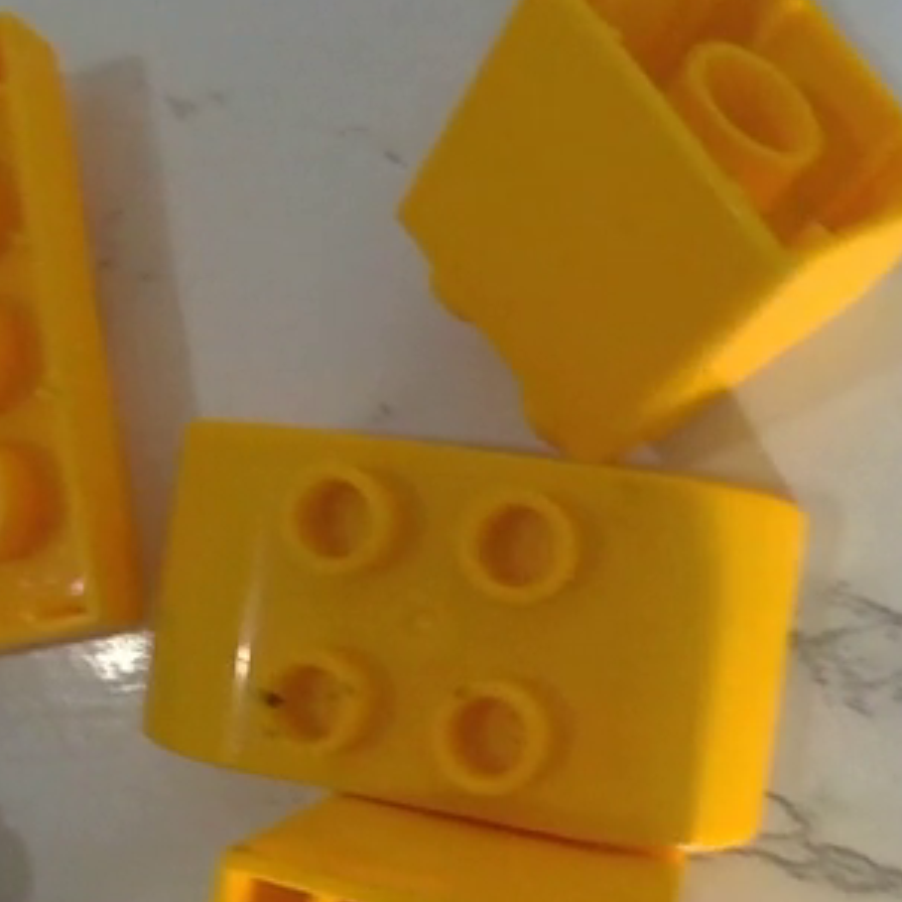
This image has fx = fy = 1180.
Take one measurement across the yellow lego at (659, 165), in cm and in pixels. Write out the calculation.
Real span ≈ 4.1 cm
Edges: (470, 320), (832, 24)
Span in the image = √((832 − 470)² + (320 − 24)²) = 468 px
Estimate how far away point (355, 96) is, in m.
0.124
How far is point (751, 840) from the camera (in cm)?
11.4
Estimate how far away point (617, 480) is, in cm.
9.9
